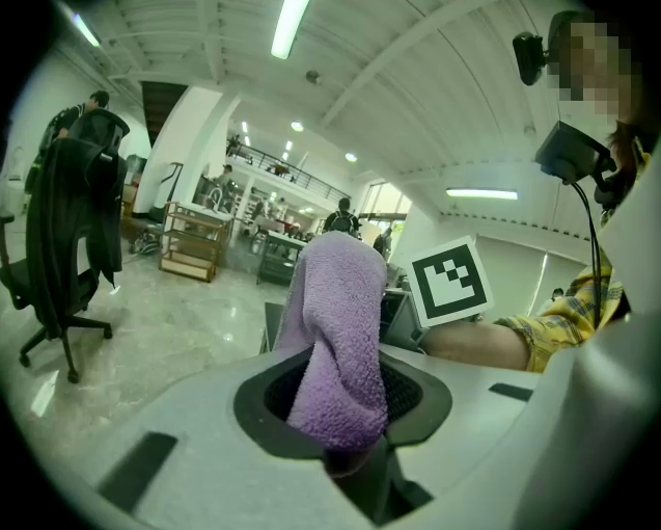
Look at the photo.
distance point (241, 330) to the purple cloth at (340, 332) (feet): 5
distance point (191, 268) to point (207, 174) (feet): 11
distance point (417, 194) to point (458, 184) (feet): 4
distance point (386, 170) to point (238, 307) (feet): 11
point (191, 268) depth from viewpoint (feet): 5
deeper of point (417, 194) and the purple cloth at (340, 332): point (417, 194)
